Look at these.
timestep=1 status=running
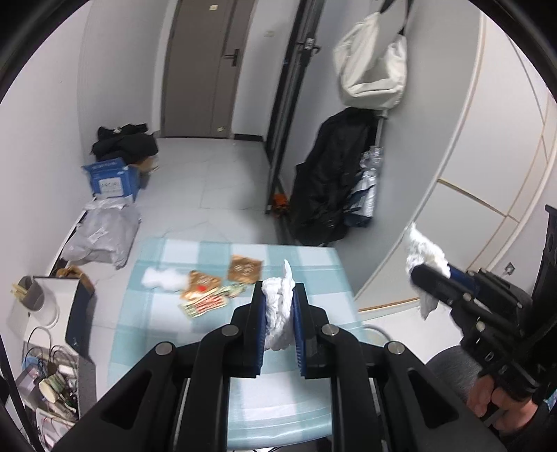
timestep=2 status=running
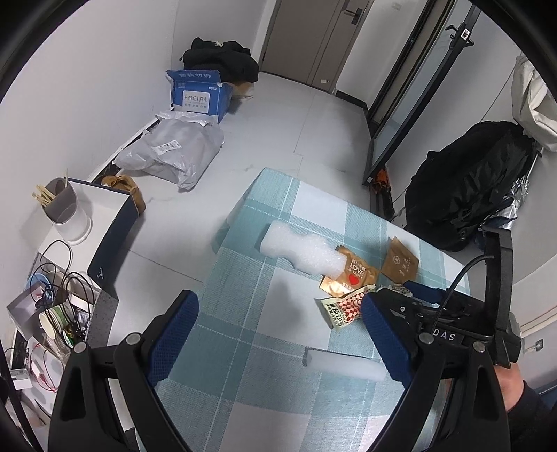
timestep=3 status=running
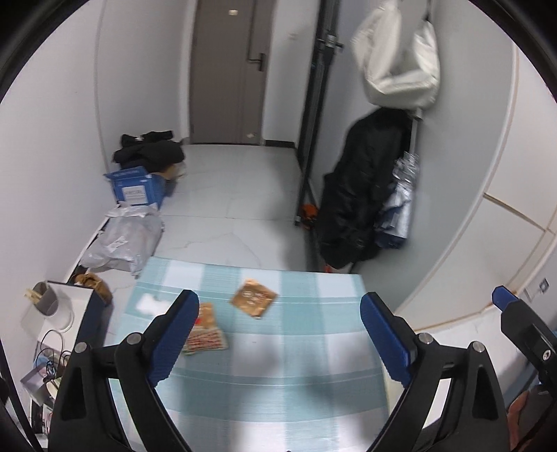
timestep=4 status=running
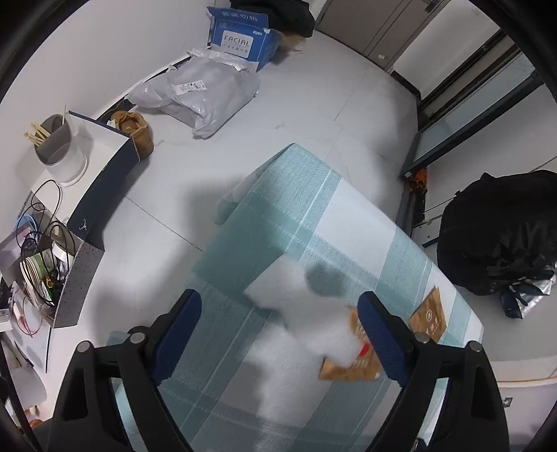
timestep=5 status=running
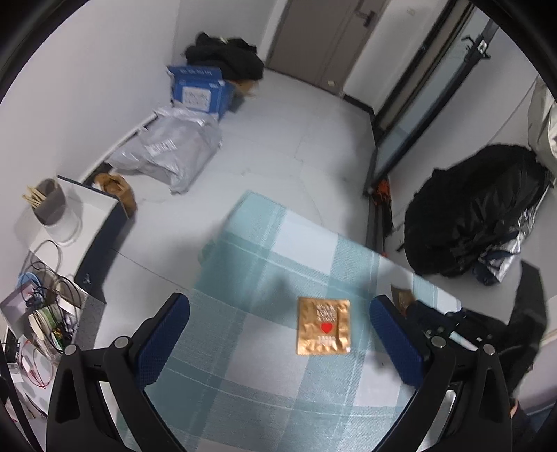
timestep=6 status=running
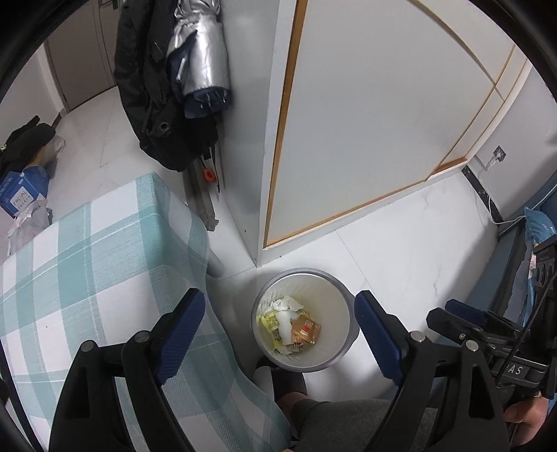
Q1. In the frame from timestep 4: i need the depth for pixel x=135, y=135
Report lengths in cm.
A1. About 46.2 cm

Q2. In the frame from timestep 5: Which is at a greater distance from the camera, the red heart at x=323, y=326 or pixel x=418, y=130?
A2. Pixel x=418, y=130

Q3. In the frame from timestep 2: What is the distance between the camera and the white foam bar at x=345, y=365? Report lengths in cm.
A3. About 18.2 cm

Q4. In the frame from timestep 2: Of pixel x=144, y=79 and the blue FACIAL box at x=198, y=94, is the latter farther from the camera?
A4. Yes

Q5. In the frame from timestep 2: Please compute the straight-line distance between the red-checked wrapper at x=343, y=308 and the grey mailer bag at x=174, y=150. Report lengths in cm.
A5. About 75.7 cm

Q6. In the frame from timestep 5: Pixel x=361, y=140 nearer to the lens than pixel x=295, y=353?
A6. No

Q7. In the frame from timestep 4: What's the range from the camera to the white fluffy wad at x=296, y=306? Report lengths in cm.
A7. About 12.5 cm

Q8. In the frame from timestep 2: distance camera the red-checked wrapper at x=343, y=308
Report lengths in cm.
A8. About 20.7 cm

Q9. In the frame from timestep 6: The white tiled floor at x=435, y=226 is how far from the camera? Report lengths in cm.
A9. About 79.4 cm

